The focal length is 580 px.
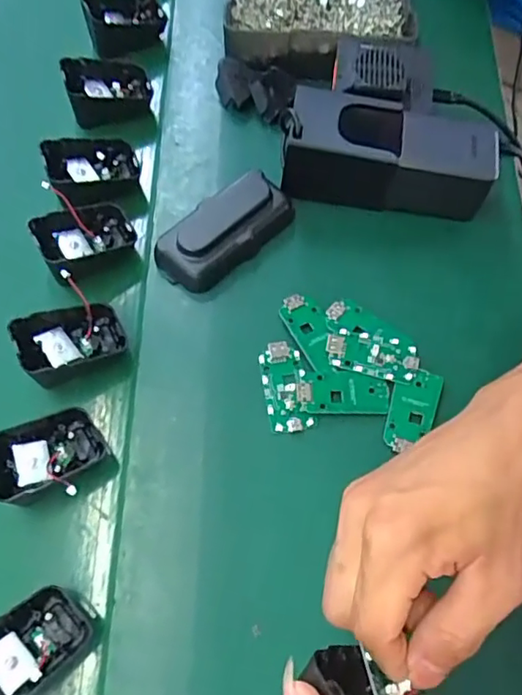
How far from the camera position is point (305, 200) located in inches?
18.28

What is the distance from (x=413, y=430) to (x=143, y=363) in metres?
0.19

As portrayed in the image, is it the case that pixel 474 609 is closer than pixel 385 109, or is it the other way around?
pixel 474 609

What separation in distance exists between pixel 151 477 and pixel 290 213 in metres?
0.22

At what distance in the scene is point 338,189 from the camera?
45.0 cm

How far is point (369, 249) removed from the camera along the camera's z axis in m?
0.45

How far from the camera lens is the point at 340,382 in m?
0.39

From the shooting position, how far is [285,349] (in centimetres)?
40.6

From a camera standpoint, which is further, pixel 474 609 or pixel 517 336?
pixel 517 336

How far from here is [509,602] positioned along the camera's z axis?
21.1 cm

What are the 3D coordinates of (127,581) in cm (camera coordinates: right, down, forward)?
(-8.0, 14.2, 34.3)

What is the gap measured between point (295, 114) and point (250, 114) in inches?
3.30

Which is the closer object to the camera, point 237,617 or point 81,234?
point 237,617

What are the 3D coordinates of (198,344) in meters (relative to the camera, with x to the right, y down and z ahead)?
(-0.044, -0.002, 0.411)

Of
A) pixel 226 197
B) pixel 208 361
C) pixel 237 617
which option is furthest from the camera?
pixel 226 197

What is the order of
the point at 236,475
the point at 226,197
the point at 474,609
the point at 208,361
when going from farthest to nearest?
the point at 226,197 > the point at 208,361 > the point at 236,475 > the point at 474,609

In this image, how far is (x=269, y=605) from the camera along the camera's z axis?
1.107 feet

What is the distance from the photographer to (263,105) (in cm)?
48.5

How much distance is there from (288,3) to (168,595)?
19.79 inches

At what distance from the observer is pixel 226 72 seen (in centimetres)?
49.0

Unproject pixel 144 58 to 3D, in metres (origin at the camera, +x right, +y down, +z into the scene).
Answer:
(-0.105, -0.260, 0.549)

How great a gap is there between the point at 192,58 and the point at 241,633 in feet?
1.55

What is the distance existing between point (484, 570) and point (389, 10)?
1.613 feet
